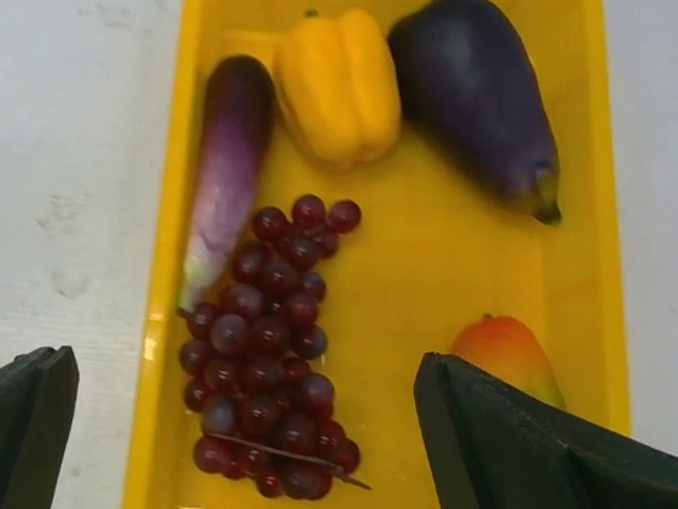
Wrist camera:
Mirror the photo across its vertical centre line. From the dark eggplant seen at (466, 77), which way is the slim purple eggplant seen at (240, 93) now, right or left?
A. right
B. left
A
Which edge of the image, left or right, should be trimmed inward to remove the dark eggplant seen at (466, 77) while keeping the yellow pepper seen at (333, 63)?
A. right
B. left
A
